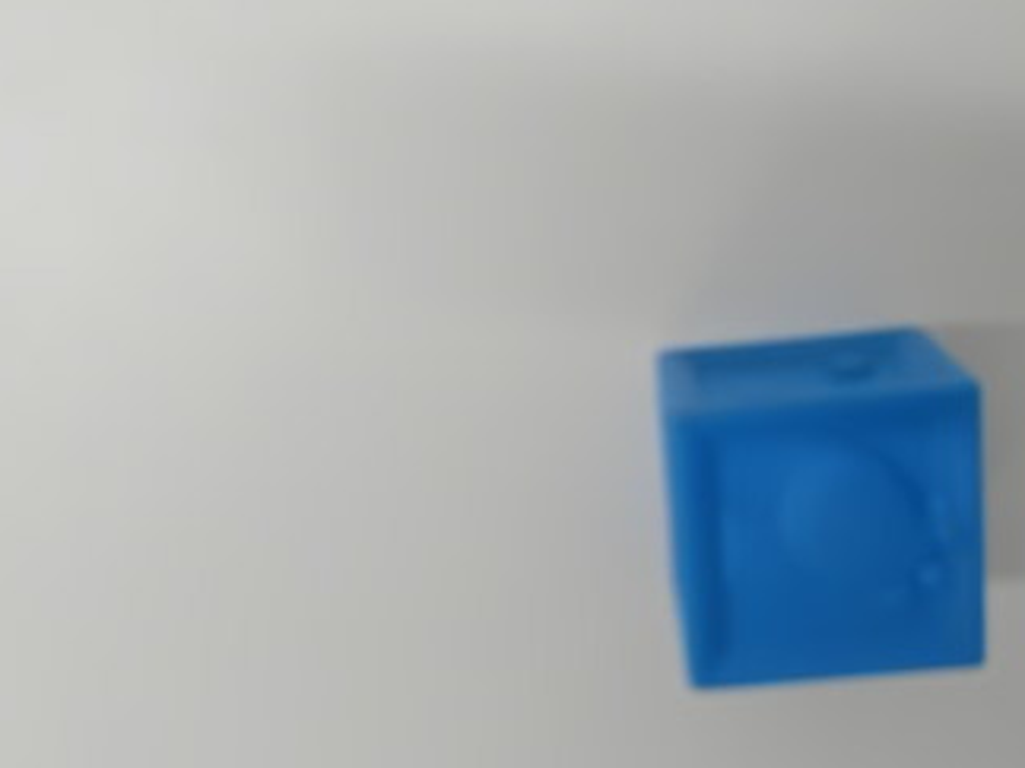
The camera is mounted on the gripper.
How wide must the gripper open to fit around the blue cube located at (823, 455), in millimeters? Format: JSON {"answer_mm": 54}
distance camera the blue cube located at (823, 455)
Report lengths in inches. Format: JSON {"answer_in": 11.2}
